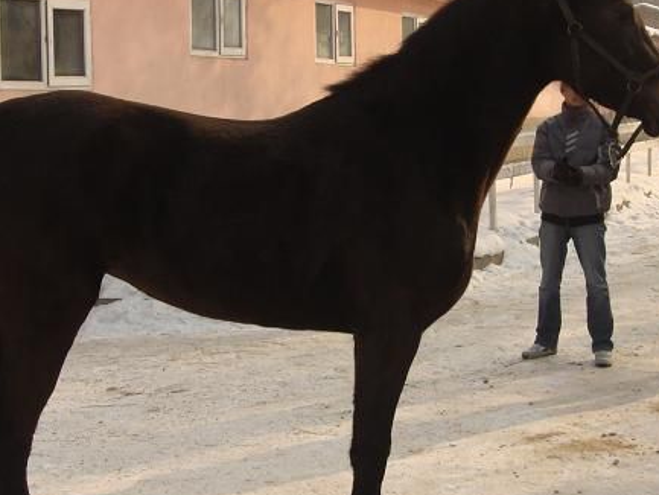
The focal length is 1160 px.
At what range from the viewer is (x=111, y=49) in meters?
11.6

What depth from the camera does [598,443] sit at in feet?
19.3

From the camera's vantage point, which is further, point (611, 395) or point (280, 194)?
point (611, 395)

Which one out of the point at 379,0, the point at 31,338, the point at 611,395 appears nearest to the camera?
the point at 31,338

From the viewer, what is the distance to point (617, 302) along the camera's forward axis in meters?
10.2

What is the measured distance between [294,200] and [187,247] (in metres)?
0.39

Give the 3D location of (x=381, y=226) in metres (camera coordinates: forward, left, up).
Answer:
(3.90, -0.18, 0.07)

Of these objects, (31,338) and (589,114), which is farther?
(589,114)

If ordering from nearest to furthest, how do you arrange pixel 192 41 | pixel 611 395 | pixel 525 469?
pixel 525 469, pixel 611 395, pixel 192 41

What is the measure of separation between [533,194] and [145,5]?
20.7 feet

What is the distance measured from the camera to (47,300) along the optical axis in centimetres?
384

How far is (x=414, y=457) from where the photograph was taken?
568cm

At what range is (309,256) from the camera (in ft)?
12.7

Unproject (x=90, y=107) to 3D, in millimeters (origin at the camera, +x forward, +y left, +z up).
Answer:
(3953, 814, 478)

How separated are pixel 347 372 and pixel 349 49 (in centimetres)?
946

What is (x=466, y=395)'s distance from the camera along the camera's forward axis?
6945 mm

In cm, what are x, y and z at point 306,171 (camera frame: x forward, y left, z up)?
(393, 8, 26)

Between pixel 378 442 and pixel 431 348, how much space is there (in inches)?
176

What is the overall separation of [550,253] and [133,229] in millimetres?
4608

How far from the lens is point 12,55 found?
34.7 feet

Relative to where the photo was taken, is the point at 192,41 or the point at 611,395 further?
the point at 192,41

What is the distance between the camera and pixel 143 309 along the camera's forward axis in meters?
9.70

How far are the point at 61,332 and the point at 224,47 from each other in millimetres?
9827
